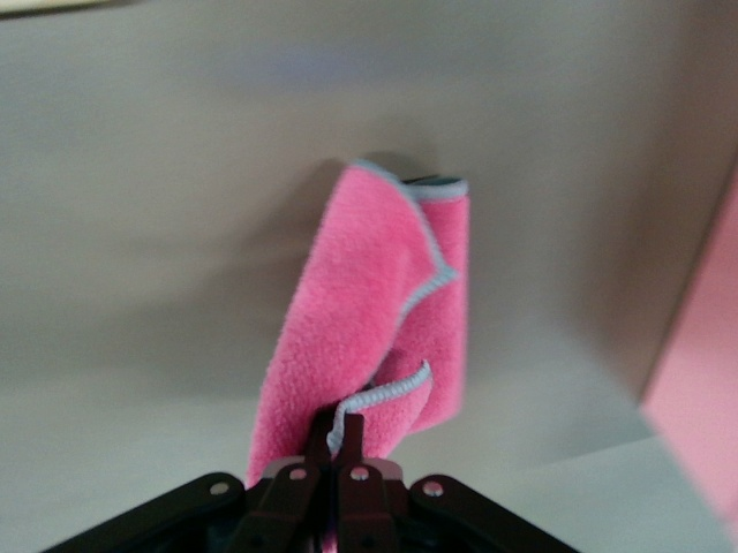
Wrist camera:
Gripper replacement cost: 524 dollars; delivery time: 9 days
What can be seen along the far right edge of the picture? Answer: It is a plain, smooth pink surface.
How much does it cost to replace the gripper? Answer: 524 dollars
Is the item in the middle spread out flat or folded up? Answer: Folded up
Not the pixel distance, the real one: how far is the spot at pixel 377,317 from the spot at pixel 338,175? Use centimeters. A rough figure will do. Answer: 7
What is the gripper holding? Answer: A pink cloth with grey-blue edging
